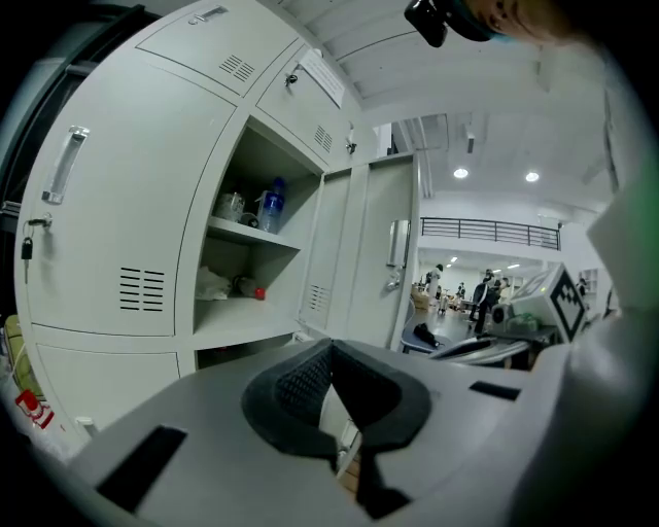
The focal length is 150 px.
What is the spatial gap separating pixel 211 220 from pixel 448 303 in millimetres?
5928

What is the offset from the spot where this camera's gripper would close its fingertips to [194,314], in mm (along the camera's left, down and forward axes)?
(229, 31, 89)

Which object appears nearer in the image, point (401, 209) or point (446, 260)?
point (401, 209)

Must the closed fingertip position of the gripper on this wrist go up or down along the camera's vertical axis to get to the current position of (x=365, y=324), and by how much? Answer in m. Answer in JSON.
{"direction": "down", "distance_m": 0.069}

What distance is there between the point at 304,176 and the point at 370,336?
50.0 centimetres

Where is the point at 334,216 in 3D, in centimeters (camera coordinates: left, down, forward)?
(-1.1, -11.6, 38.1)

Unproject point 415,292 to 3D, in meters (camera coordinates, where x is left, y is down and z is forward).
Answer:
(-2.665, 0.937, 4.444)

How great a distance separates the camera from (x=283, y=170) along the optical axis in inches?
17.40

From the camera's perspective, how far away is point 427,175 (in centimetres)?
508.8

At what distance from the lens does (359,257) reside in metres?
0.320

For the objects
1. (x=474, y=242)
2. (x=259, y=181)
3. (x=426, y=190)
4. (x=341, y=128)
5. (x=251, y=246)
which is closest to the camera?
(x=341, y=128)

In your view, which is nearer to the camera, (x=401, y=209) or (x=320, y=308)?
(x=401, y=209)

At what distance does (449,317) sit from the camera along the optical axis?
12.109 ft

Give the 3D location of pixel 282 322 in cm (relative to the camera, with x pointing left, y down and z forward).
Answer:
(11.4, 14.6, 35.5)

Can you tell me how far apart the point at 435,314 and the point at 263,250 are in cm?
496.6

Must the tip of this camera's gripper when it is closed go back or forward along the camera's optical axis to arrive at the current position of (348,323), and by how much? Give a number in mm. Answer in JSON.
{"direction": "forward", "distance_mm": 203}

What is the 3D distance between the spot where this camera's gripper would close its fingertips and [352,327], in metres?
0.215

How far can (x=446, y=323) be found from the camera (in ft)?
10.120

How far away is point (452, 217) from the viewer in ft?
17.787

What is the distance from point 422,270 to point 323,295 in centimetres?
677.7

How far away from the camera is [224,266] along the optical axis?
1.839 ft

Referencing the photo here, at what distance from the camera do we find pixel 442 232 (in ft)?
18.734

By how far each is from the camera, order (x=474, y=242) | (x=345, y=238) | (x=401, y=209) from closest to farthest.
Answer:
(x=401, y=209) → (x=345, y=238) → (x=474, y=242)

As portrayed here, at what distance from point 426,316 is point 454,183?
567.5cm

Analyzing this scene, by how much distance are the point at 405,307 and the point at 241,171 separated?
61.3cm

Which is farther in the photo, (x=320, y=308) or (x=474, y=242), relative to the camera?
(x=474, y=242)

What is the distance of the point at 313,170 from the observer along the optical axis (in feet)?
1.312
